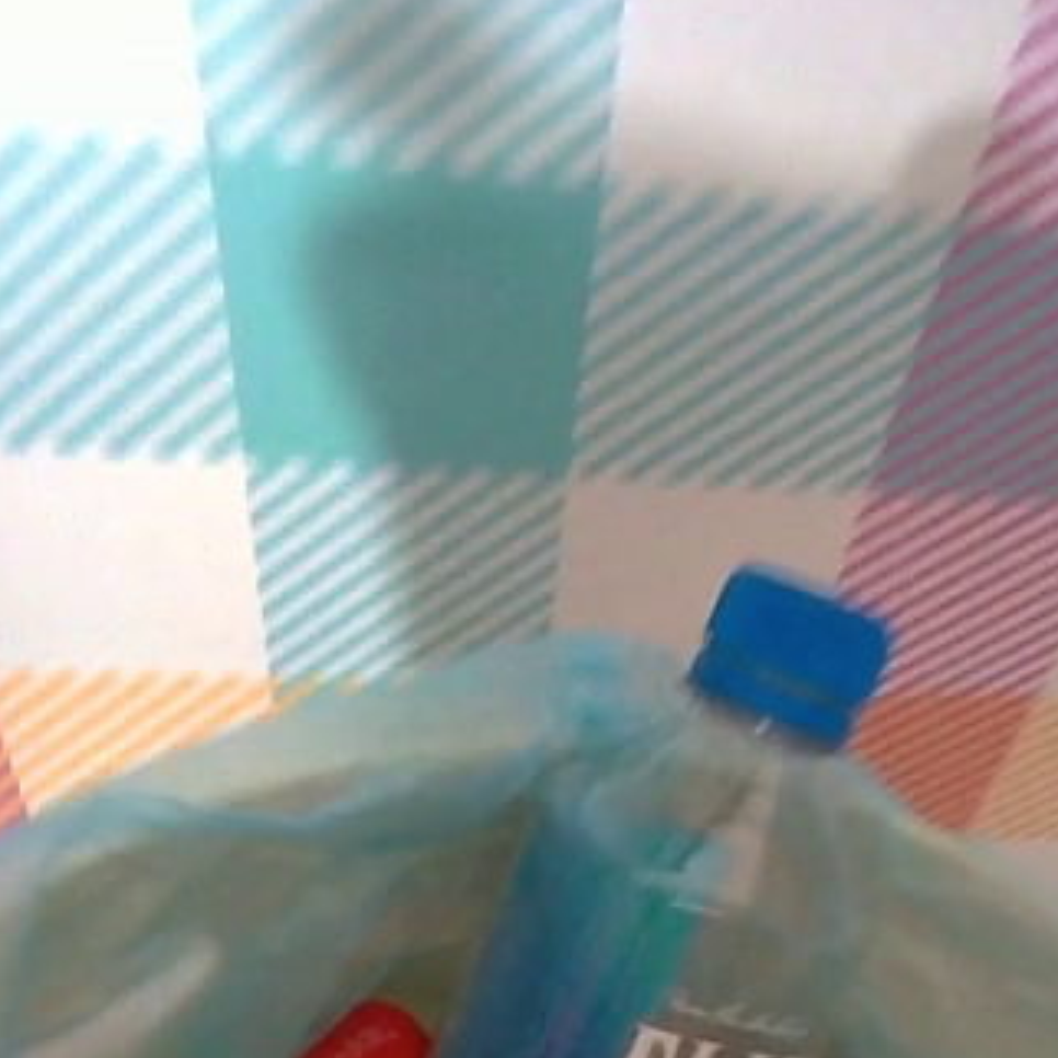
Query: If you guide a person facing the camera toward the blue cap at (793, 655) by clock directions, with 12 straight ahead, is it closer to 3 o'clock or 9 o'clock?
1: 3 o'clock
2: 9 o'clock
Result: 2
Query: Would a person facing the camera see the blue cap at (793, 655) to the right of the bottle at (625, 1056)?
1: no
2: yes
Result: 1
